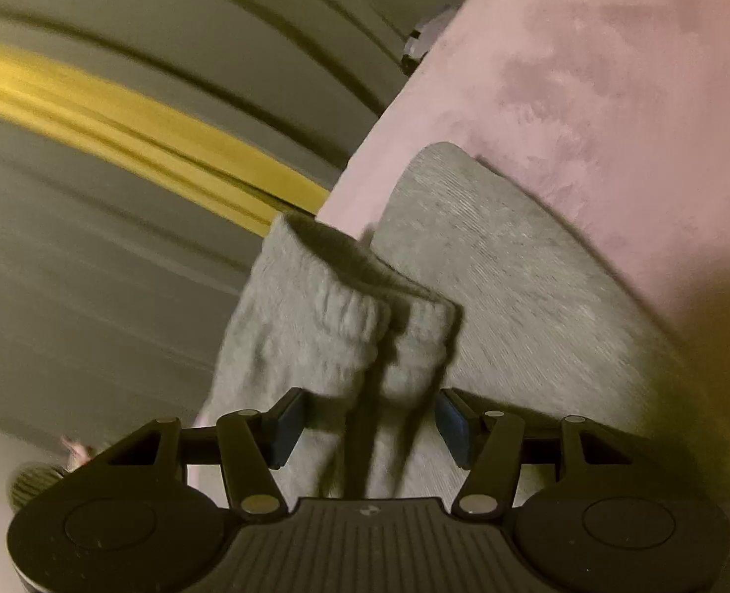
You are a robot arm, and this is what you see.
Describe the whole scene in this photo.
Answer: Grey knitted fabric with folded edges lies just beyond the two black fingers of a gripper. A mottled pink surface fills the upper right, and a grey-green area with dark lines and a yellow band is at the upper left. A small, blurry pink and dark item shows at the lower left edge.
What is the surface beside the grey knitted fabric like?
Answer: Soft-looking, mottled pink surface
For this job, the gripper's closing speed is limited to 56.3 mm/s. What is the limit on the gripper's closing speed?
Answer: 56.3 mm/s
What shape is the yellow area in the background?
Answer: It is a long, straight band running diagonally.
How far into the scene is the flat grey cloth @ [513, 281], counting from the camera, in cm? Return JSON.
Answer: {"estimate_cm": 12.3}
